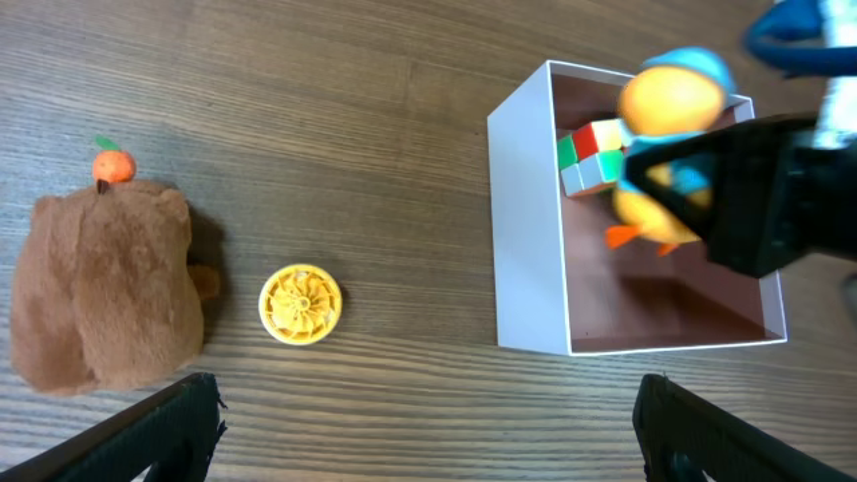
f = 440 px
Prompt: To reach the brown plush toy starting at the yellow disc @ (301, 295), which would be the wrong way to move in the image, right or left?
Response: Right.

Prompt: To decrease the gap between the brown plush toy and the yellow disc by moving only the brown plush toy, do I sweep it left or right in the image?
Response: Right.

